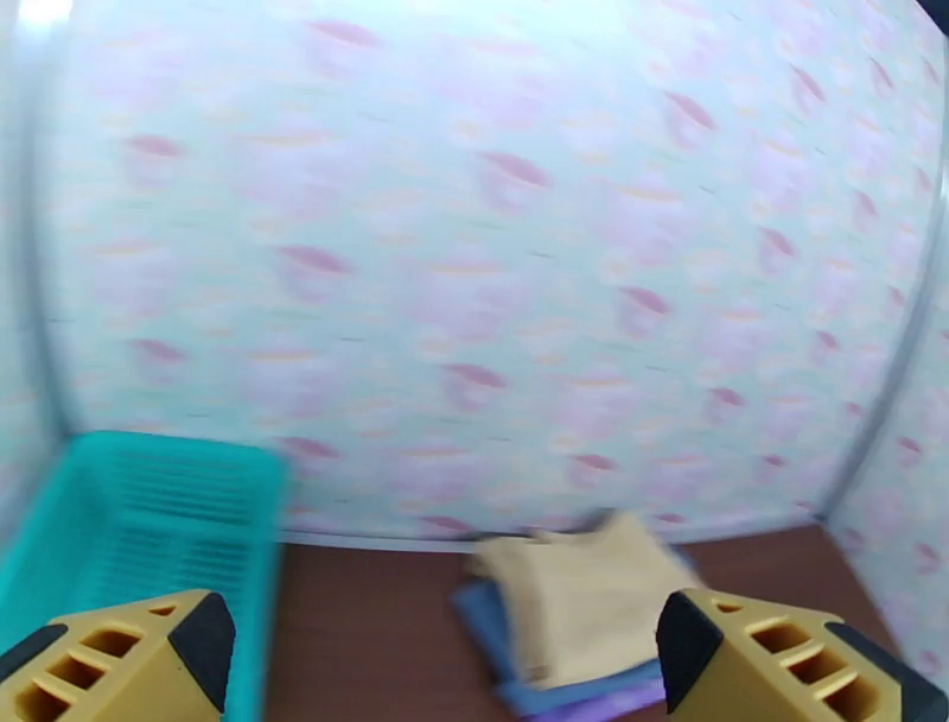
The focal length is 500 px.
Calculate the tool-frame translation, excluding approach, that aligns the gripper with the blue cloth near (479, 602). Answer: right: 2.3 cm, down: 33.1 cm
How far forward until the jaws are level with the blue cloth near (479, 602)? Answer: 24.8 cm
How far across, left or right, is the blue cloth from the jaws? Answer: right: 2.3 cm
